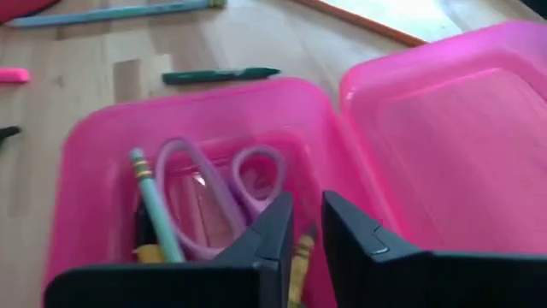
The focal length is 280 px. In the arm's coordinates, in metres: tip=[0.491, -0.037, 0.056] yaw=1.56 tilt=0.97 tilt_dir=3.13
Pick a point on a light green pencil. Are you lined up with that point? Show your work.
Light green pencil: at (155, 205)
Where the gripper would land if it went straight down: (298, 239)
Gap right in the image ≈ -0.070 m
Gap up in the image ≈ 0.009 m
Image right, in the arm's axes = (cos(yaw), sin(yaw)) = (cos(1.56), sin(1.56)) = (0.011, 1.000)
Image up, in the arm's axes = (-sin(yaw), cos(yaw)) = (-1.000, 0.011)
Move = gap right · image right + gap up · image up = -0.070 · (0.011, 1.000) + 0.009 · (-1.000, 0.011) = (-0.010, -0.070) m
Target = tip + move = (0.491, -0.037) + (-0.010, -0.070) = (0.481, -0.107) m
Length of the move = √((-0.010)² + (-0.070)²) = 0.071 m
Lined up (within 0.02 m)? 0.071 ≥ 0.02, so no
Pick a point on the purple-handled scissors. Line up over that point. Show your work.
Purple-handled scissors: at (224, 183)
Where the gripper would land if it went straight down: (298, 239)
Gap right in the image ≈ -0.041 m
Gap up in the image ≈ 0.031 m
Image right, in the arm's axes = (cos(yaw), sin(yaw)) = (cos(1.56), sin(1.56)) = (0.011, 1.000)
Image up, in the arm's axes = (-sin(yaw), cos(yaw)) = (-1.000, 0.011)
Move = gap right · image right + gap up · image up = -0.041 · (0.011, 1.000) + 0.031 · (-1.000, 0.011) = (-0.031, -0.041) m
Target = tip + move = (0.491, -0.037) + (-0.031, -0.041) = (0.460, -0.078) m
Length of the move = √((-0.031)² + (-0.041)²) = 0.051 m
Lined up to begin with (within 0.02 m)? 0.051 ≥ 0.02, so no
